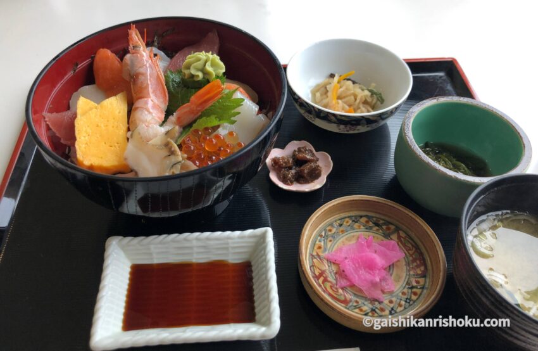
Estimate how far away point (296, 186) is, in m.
0.355
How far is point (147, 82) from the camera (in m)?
0.309
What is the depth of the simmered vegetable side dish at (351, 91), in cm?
41.8
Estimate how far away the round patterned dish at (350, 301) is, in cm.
29.8
